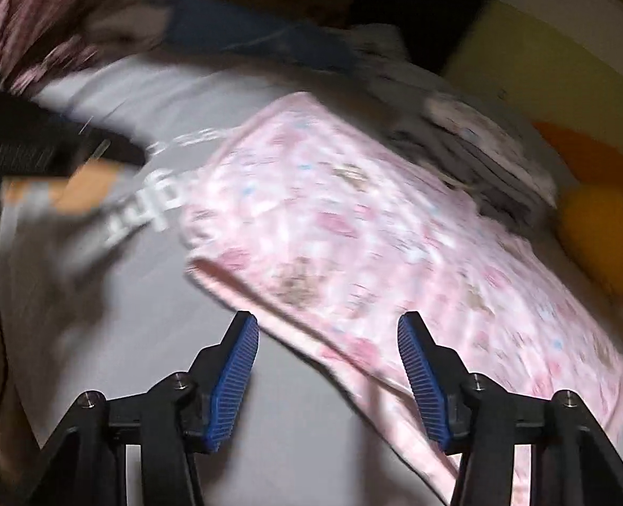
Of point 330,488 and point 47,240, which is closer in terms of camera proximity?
point 330,488

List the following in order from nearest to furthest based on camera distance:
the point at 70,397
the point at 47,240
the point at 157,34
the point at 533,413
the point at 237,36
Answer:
the point at 533,413 < the point at 70,397 < the point at 47,240 < the point at 157,34 < the point at 237,36

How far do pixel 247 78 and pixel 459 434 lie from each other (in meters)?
0.51

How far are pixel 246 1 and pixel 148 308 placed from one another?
41.65 inches

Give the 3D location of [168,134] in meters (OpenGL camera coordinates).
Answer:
(-0.122, 0.098, -0.243)

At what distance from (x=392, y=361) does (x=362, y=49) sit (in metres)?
1.12

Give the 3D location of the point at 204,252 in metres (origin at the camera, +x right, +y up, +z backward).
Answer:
(-0.058, 0.000, -0.170)

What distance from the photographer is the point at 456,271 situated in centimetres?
25.2

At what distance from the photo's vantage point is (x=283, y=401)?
134 millimetres

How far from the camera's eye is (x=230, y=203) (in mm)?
208

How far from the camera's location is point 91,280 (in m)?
0.15

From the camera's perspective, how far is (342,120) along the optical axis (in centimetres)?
47.1

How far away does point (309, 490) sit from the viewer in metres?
0.11

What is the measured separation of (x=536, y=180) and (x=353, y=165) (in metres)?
0.33

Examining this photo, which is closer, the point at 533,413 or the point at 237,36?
the point at 533,413

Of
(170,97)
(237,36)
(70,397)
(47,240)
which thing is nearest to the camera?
(70,397)

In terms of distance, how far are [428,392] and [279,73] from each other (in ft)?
2.06

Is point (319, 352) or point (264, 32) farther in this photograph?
point (264, 32)

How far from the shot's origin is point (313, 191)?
26.6cm

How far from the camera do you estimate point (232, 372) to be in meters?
0.09

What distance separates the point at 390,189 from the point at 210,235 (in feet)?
0.67

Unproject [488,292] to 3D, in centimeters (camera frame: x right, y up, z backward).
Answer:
(15.0, -3.5, -24.7)

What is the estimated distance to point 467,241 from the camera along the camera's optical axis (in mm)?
317
